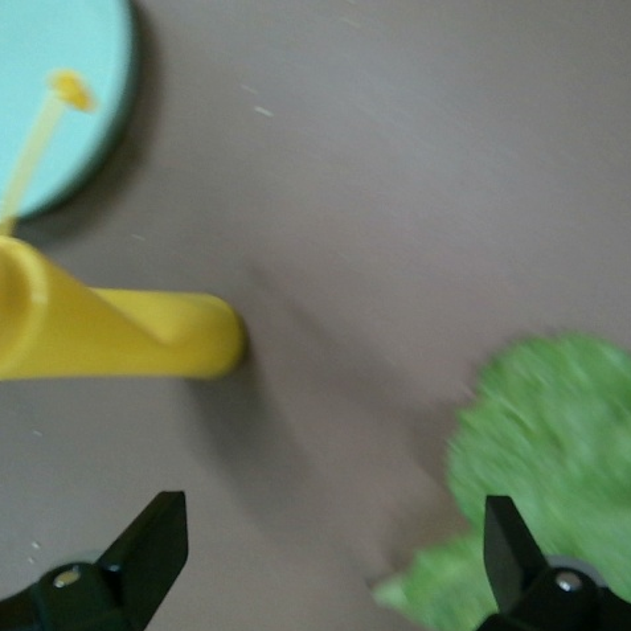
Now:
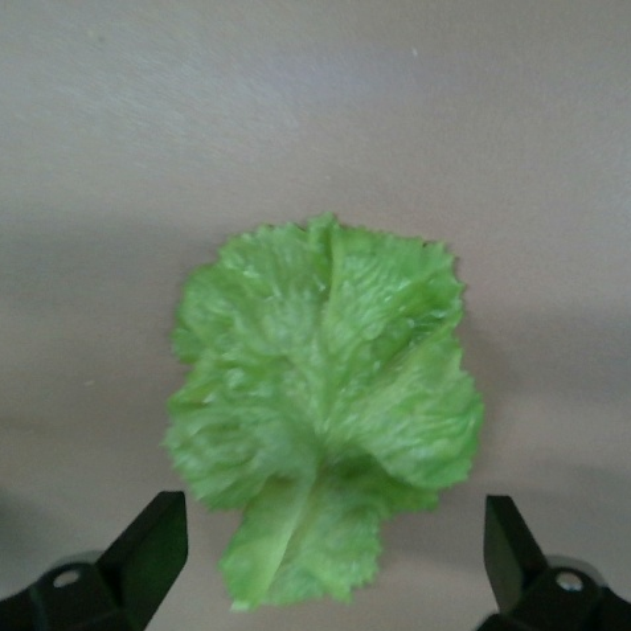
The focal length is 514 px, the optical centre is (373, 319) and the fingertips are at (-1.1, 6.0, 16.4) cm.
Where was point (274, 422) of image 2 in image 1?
[525, 478]
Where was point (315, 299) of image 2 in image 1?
[611, 414]
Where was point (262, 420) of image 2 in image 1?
[517, 469]
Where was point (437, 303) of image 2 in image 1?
out of view
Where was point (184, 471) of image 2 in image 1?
[451, 469]
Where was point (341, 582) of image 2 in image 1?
out of view
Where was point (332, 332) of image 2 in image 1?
[619, 449]
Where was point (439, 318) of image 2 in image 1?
out of view
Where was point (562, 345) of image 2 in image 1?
out of view
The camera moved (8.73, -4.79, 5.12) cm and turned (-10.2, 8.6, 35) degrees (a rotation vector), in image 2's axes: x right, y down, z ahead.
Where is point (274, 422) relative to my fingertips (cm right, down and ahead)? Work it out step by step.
Match in image 1: (525, 478)
Lens distortion: small
With the camera's turn undone = (525, 478) rotated by (10.2, -8.6, -35) degrees = (479, 298)
Shift in x = 479 - 274 = 205 px
Pixels from centre = 479 - 373 = 106 px
Depth = (focal length * move right - pixels from centre * move ahead) / shift = (514 * 8.73 - 106 * 5.12) / 205 = (4487.22 - 542.72) / 205 = 3944.5 / 205 = 19.2 cm
Right of the camera = (x - centre x) * depth / focal length = (274 - 373) * 19.2 / 514 = -3.7 cm
Down from the camera = (y - centre y) * depth / focal length = (422 - 319) * 19.2 / 514 = 3.8 cm
From the fingertips = (right, down, depth) - fingertips = (-3.7, 3.8, 19.2) - (-1.1, 6.0, 16.4) = (-2.6, -2.2, 2.8) cm
Would closing now pinch that exact spot? no
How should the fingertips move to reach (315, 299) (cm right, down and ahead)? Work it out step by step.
Match in image 1: (611, 414)
Lens distortion: small
With the camera's turn undone = (611, 414) rotated by (10.2, -8.6, -35) degrees = (512, 201)
Shift in x = 512 - 315 = 197 px
Pixels from centre = 512 - 373 = 139 px
Depth = (focal length * move right - pixels from centre * move ahead) / shift = (514 * 8.73 - 139 * 5.12) / 197 = (4487.22 - 711.68) / 197 = 3775.54 / 197 = 19.2 cm
Right of the camera = (x - centre x) * depth / focal length = (315 - 373) * 19.2 / 514 = -2.2 cm
Down from the camera = (y - centre y) * depth / focal length = (299 - 319) * 19.2 / 514 = -0.7 cm
From the fingertips = (right, down, depth) - fingertips = (-2.2, -0.7, 19.2) - (-1.1, 6.0, 16.4) = (-1.1, -6.7, 2.8) cm
Would closing now pinch that exact spot? no
